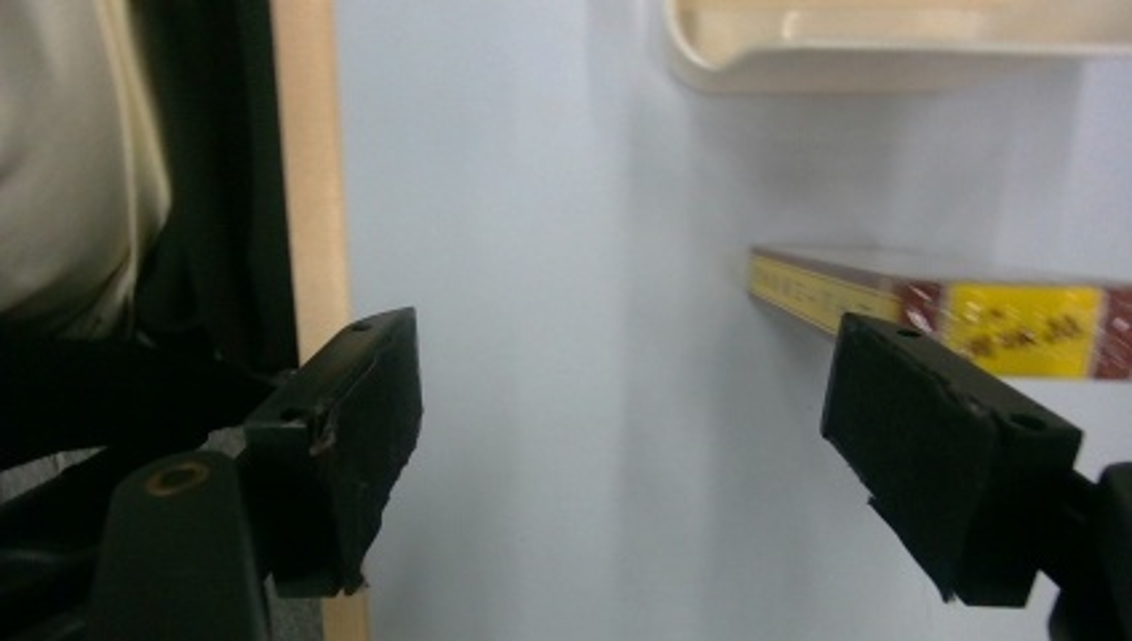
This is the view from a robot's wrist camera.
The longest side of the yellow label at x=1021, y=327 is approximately 3.5 cm.
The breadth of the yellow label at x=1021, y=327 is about 2.2 cm.
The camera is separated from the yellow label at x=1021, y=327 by 13.8 cm.
